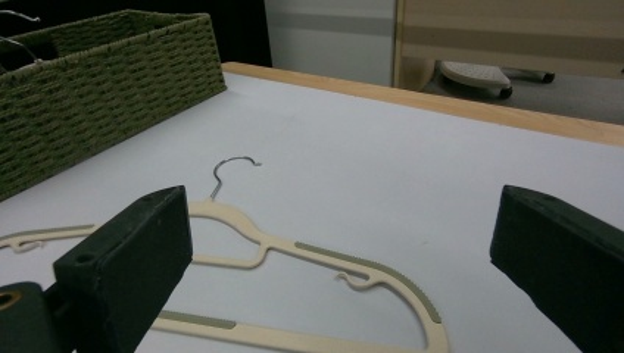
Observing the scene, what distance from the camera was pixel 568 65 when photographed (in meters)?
1.137

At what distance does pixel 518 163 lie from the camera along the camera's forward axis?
32.1 centimetres

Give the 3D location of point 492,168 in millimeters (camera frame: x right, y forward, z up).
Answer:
(181, 320, 8)

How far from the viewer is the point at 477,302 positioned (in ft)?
0.697

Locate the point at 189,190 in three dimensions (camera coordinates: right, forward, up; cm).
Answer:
(-13.1, 34.2, -1.5)

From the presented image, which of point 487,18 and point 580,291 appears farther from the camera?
point 487,18

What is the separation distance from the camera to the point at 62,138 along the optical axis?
382 mm

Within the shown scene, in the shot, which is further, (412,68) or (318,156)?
(412,68)

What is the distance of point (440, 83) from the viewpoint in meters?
1.886

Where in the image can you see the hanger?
[309, 258]

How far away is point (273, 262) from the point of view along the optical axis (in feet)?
0.837

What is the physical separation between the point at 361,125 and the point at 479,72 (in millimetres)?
1622

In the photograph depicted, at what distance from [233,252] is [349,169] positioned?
14.8cm

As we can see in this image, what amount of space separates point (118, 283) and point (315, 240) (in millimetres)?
217

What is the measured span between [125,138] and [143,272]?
17.49 inches

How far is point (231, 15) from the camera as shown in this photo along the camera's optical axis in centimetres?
133.7

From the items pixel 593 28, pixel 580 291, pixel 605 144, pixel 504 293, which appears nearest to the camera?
pixel 580 291

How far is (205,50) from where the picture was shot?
500 mm
